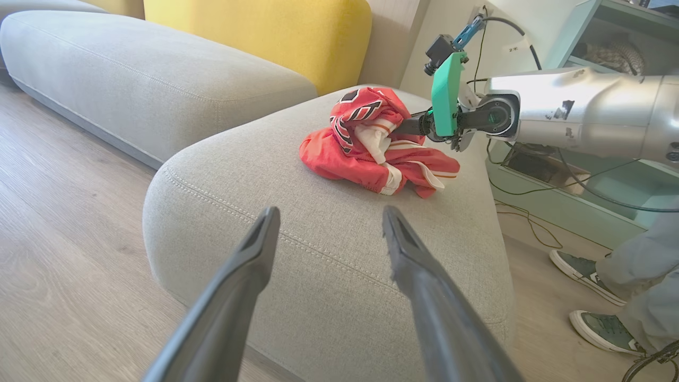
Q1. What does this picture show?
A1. It shows a wrist or gripper camera's view of a red and white garment on a grey upholstered seat, with another robot arm at the garment and two gripper fingers in the foreground.

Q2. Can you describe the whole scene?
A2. A crumpled red and white garment lies on a light grey upholstered seat, with a silver robot arm reaching to it from the right. Two dark gripper fingers point into the view from the bottom, and there is a yellow cushion or backrest behind the seating. A person's legs and green shoes are visible on the right, near some shelving and loose cables on a wood-look floor.

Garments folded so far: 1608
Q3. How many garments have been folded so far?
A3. 1608 garments

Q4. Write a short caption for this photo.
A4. A robot arm reaches for a crumpled red garment on a light grey seat.

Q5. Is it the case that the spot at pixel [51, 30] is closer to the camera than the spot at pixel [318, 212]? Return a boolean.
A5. False

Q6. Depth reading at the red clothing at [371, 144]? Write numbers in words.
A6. Thirty-four centimetres

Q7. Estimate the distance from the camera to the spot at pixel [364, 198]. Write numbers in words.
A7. Thirty-six centimetres

